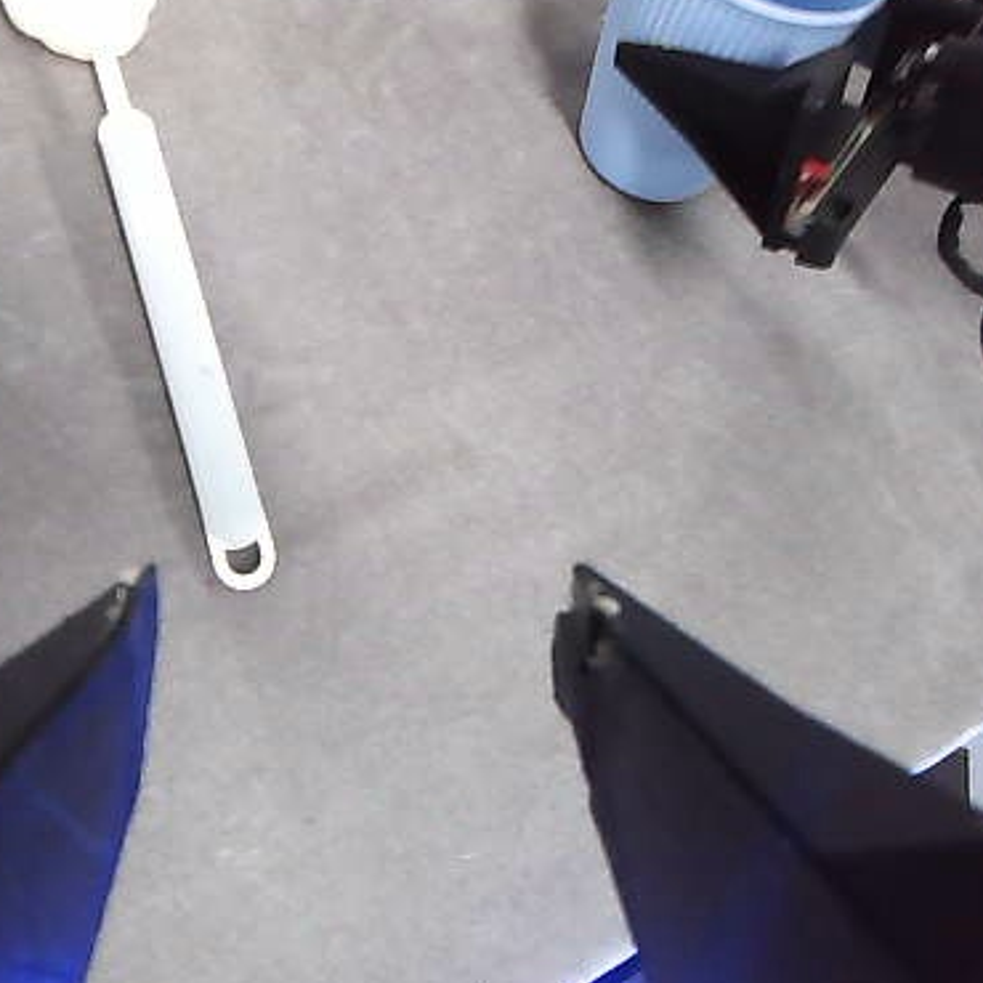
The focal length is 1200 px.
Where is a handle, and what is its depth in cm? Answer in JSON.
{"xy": [221, 471], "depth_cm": 37.2}
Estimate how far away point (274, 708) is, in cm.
35.9
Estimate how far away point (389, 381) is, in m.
0.414
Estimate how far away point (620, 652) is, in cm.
11.0
